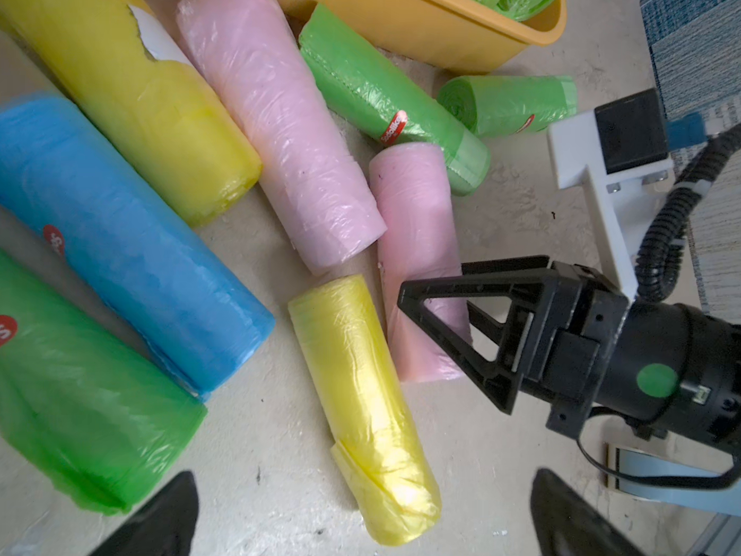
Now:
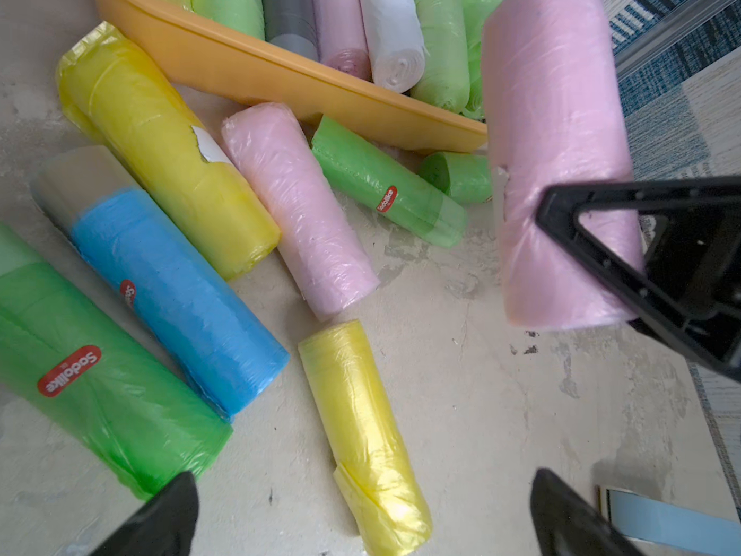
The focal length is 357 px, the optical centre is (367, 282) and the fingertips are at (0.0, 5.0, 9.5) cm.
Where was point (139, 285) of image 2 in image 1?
[67, 232]
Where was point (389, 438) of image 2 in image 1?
[396, 414]
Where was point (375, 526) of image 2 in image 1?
[379, 510]
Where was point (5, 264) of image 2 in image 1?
out of view
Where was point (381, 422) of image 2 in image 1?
[387, 396]
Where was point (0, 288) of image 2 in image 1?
out of view
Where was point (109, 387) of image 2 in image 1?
[32, 369]
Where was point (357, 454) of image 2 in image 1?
[358, 433]
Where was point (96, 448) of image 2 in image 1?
[21, 447]
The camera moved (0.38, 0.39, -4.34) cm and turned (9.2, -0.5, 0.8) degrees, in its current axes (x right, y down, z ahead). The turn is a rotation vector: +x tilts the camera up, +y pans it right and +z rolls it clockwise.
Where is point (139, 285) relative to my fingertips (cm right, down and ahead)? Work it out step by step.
Same point in image 1: (67, 232)
Lens distortion: small
Corrected for the turn = (67, 232) rotated by (-9.2, 0.5, -0.8) degrees = (75, 294)
Shift in x = 75 − 139 = -64 px
Pixels from centre = 75 − 367 = -292 px
Depth = (focal length × move right − pixels from centre × move ahead) ÷ shift = (357 × 0.38 − (-292) × (-4.34)) ÷ (-64) = (135.66 − 1267.28) ÷ (-64) = -1131.62 ÷ (-64) = 17.7 cm
Right of the camera = (x − centre x) × depth ÷ focal length = (139 − 367) × 17.7 ÷ 357 = -11.3 cm
Down from the camera = (y − centre y) × depth ÷ focal length = (285 − 282) × 17.7 ÷ 357 = 0.1 cm
Offset = (right, down, depth) − fingertips = (-11.3, 0.1, 17.7) − (0.0, 5.0, 9.5) = (-11.3, -4.9, 8.2) cm
Between the fingers? no
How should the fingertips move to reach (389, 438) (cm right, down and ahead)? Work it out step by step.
Same point in image 1: (396, 414)
Lens distortion: small
Corrected for the turn = (396, 414) rotated by (-9.2, 0.5, -0.8) degrees = (404, 484)
Shift in y = 484 − 438 = 46 px
Pixels from centre = 484 − 282 = 202 px
Depth = (focal length × move down − pixels from centre × move ahead) ÷ shift = (357 × 0.39 − 202 × (-4.34)) ÷ 46 = (139.23 − (-876.68)) ÷ 46 = 1015.91 ÷ 46 = 22.1 cm
Right of the camera ≈ 1.4 cm
Down from the camera ≈ 9.1 cm
Offset = (right, down, depth) − fingertips = (1.4, 9.1, 22.1) − (0.0, 5.0, 9.5) = (1.4, 4.1, 12.6) cm
Between the fingers? no
